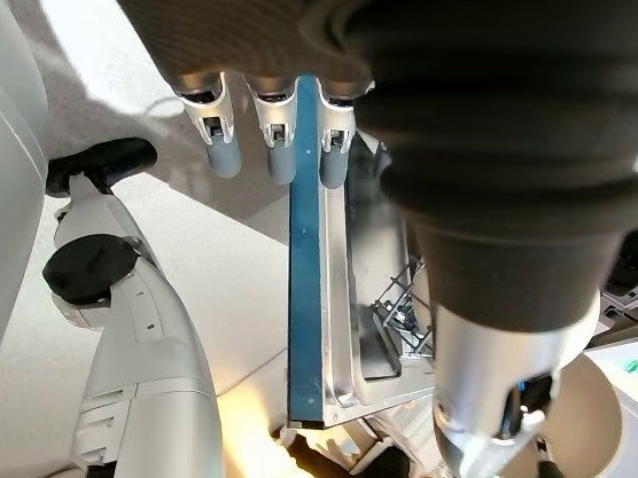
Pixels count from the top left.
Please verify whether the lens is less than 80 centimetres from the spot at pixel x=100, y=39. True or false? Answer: true
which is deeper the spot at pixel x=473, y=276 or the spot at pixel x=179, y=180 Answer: the spot at pixel x=179, y=180
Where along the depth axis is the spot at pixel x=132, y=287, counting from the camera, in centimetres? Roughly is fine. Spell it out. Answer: thirty-seven centimetres
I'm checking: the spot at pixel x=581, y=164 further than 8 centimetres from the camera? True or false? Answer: false
